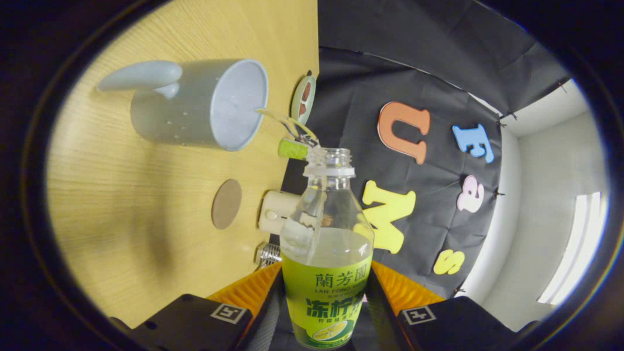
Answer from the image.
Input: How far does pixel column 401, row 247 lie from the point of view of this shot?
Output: 764 millimetres
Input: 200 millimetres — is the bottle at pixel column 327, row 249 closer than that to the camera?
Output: yes
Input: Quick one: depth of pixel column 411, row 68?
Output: 736 millimetres
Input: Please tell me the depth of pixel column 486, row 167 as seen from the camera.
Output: 762 millimetres
